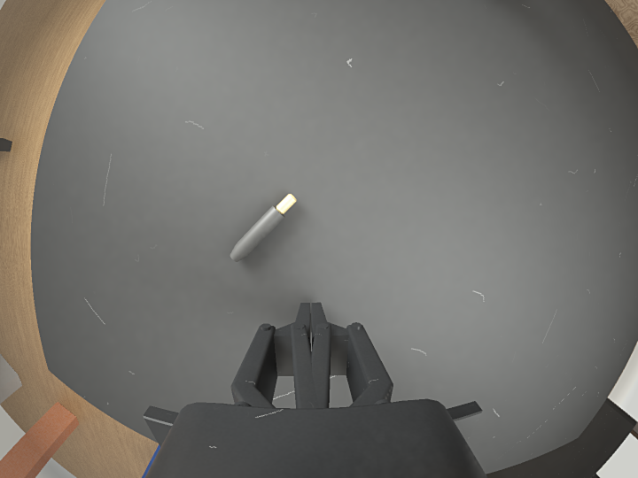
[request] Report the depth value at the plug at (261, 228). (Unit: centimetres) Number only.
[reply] 13.2
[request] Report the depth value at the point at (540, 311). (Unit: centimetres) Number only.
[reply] 16.1
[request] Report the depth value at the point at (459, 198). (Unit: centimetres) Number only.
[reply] 14.3
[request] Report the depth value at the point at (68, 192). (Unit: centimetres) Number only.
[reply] 12.9
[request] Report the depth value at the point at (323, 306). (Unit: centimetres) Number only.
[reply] 15.0
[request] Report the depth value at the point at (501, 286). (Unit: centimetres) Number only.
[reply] 15.4
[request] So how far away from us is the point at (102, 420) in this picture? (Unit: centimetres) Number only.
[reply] 95.6
